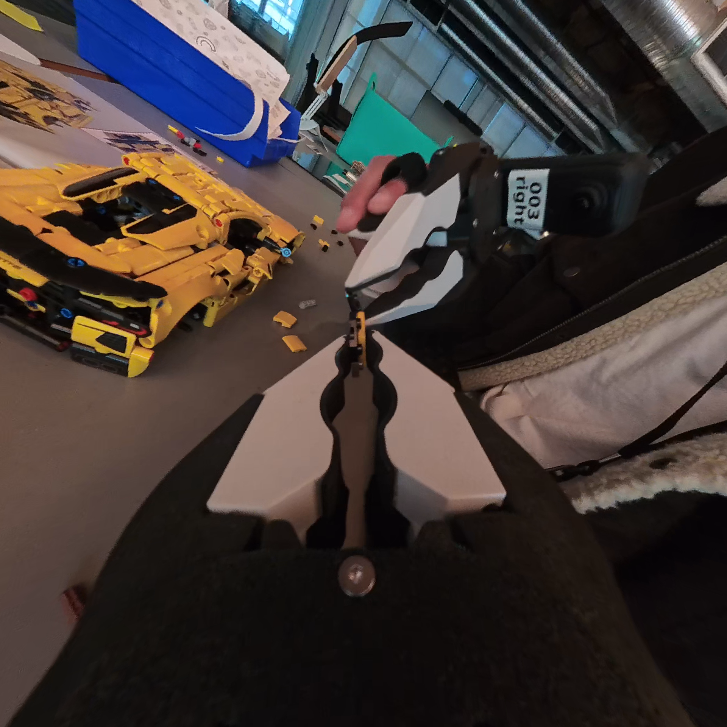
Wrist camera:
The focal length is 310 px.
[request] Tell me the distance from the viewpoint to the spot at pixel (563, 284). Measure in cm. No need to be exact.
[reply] 34 centimeters
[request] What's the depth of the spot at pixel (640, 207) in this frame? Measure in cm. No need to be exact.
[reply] 31 centimeters
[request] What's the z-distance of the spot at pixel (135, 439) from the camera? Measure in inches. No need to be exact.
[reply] 6 inches
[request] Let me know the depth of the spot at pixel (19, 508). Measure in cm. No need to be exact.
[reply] 11 centimeters
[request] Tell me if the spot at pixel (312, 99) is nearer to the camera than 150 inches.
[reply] Yes
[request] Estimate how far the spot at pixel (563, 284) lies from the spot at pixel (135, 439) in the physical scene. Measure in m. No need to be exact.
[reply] 0.41 meters
